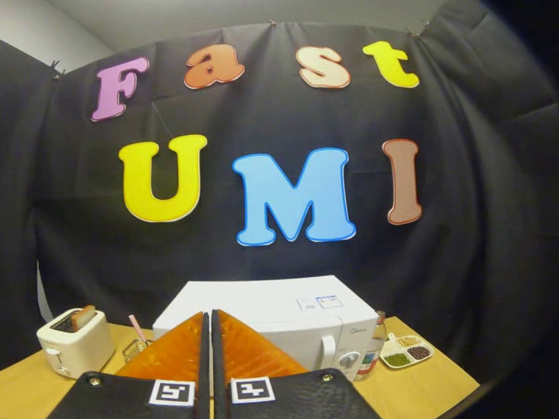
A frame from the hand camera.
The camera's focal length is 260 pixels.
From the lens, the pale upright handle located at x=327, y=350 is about 14.3 inches away.
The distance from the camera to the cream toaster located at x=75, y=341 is 13.4 inches.
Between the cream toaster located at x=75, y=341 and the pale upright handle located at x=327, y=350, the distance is 20.0 inches.
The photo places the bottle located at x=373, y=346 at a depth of 16.2 inches.
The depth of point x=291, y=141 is 28.9 inches.
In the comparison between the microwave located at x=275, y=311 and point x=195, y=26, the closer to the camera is the microwave located at x=275, y=311.
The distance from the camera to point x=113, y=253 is 27.4 inches.
